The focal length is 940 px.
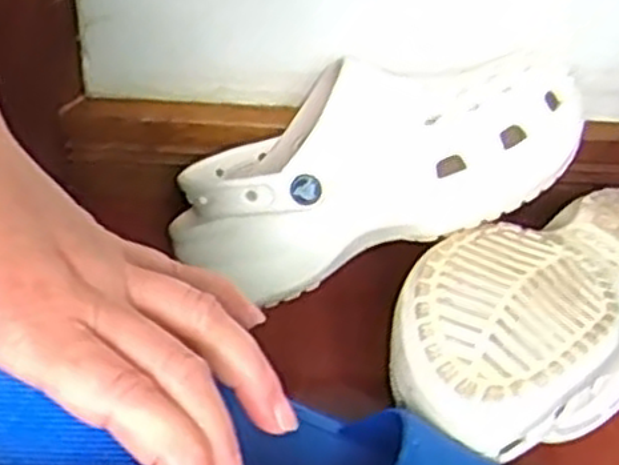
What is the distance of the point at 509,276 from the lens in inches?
18.62

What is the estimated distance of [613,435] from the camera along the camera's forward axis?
1.752ft

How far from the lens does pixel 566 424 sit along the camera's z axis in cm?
51.0

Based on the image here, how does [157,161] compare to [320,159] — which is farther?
[157,161]

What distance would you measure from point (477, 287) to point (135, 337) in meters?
0.246

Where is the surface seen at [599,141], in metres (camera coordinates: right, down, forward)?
(0.185, -0.058, 0.614)

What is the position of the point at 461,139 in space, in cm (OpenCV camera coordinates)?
(7.8, -4.8, 48.9)

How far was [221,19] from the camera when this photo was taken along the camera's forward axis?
0.533 m

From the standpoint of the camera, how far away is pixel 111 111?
574mm

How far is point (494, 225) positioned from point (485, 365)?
0.100m

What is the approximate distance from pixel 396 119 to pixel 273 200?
78 millimetres

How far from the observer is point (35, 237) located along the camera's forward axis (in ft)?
0.837

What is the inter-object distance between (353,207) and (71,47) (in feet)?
0.641

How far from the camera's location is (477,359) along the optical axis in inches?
16.92

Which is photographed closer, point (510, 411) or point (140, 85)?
point (510, 411)

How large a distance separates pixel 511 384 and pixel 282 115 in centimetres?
24.0

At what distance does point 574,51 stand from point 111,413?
390mm

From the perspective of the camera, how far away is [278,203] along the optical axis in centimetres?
49.1

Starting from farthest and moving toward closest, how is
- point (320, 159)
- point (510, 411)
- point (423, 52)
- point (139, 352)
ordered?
point (423, 52) > point (320, 159) > point (510, 411) > point (139, 352)

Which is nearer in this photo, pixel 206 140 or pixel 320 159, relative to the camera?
pixel 320 159

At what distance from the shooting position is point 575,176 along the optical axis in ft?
2.009

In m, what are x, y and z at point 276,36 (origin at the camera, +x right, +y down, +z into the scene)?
(-0.019, -0.113, 0.546)

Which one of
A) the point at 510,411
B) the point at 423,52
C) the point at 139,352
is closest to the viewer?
the point at 139,352
